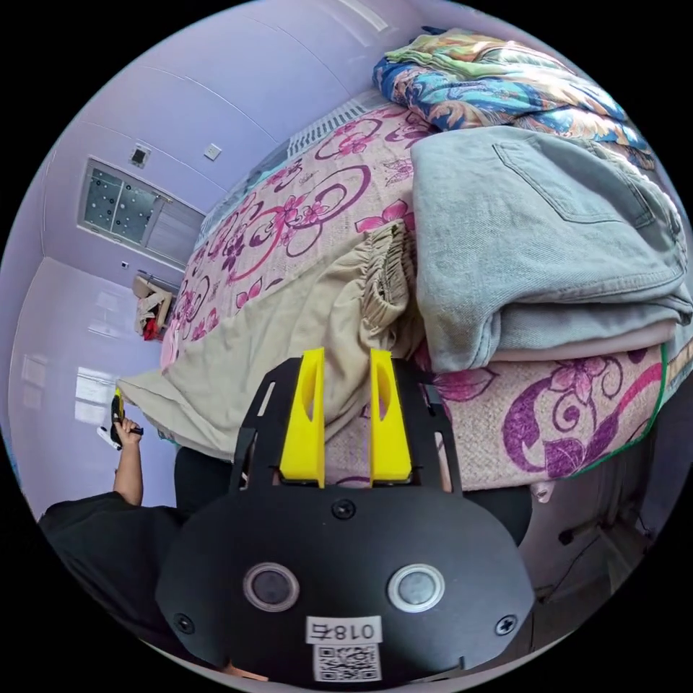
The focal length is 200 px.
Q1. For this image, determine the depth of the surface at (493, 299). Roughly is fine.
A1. Around 0.08m.

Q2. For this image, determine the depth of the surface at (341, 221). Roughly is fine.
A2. Around 0.29m.

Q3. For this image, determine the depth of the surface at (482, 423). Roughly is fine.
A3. Around 0.14m.

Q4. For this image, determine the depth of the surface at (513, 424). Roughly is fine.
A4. Around 0.13m.

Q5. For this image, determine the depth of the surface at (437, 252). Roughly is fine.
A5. Around 0.11m.

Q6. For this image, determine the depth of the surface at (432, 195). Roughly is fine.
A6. Around 0.13m.

